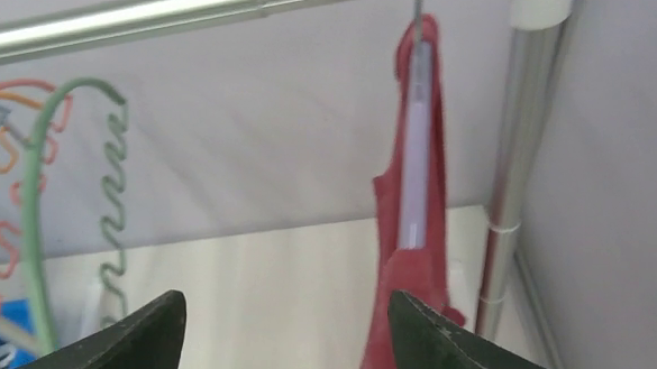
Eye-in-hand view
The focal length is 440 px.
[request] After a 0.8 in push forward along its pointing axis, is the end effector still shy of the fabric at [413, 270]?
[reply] Yes.
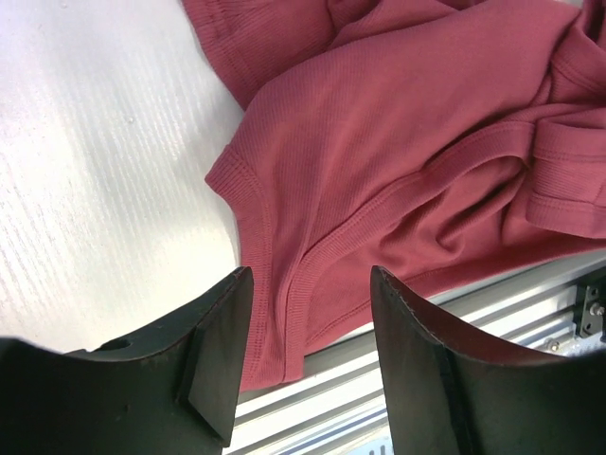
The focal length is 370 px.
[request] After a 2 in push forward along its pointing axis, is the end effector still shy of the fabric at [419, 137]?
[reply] Yes.
